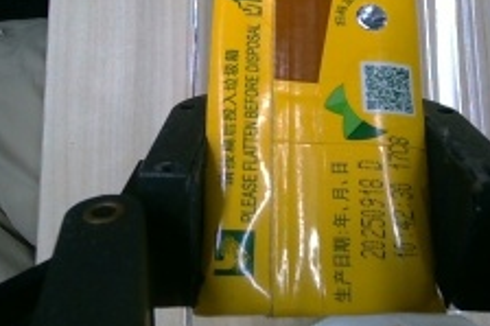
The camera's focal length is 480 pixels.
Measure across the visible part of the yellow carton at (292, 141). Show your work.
Real span ≈ 3.3 cm
Edge pixels: (211, 141), (423, 141)
Apparent span = 423 - 211 = 212 px
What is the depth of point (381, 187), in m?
0.070
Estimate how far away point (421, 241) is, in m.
0.070
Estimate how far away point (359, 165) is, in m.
0.070
